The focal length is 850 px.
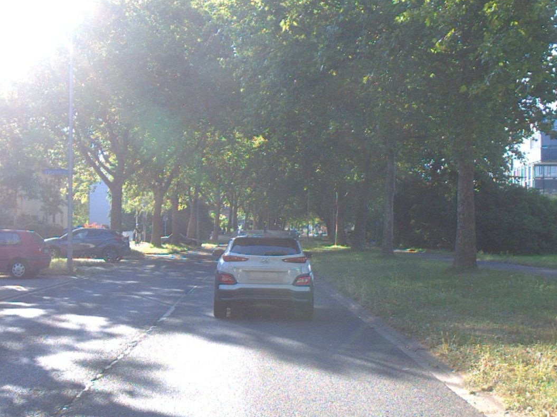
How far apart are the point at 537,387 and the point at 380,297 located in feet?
35.7

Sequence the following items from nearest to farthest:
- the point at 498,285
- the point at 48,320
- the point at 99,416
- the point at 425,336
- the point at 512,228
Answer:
the point at 99,416
the point at 425,336
the point at 48,320
the point at 498,285
the point at 512,228

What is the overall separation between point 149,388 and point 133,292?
43.6 feet

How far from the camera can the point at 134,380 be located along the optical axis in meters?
8.82

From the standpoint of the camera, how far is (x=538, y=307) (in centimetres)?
1545

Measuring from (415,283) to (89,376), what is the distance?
564 inches

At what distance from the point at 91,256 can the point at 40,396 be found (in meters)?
27.9

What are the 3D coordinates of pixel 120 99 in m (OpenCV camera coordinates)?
(-8.10, -5.31, 43.56)

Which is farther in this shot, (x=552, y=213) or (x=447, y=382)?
(x=552, y=213)

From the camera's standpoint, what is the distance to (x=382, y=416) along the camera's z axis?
7.30 meters

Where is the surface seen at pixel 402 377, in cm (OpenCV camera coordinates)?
(133, 174, 918)

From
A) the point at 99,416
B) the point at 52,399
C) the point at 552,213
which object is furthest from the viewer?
the point at 552,213

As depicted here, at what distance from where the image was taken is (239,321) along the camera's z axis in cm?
1479

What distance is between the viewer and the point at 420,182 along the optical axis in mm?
69611

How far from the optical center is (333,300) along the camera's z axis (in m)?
20.1

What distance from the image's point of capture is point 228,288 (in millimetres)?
14512

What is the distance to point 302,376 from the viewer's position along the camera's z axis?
30.3 ft

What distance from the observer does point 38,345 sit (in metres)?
11.4

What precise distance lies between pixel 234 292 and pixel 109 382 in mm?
5886

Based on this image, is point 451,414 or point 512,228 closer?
point 451,414

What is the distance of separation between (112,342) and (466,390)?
5303 millimetres

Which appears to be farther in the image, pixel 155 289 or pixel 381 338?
pixel 155 289

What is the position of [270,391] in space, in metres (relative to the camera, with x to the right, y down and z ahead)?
(-0.07, 1.70, 8.27)
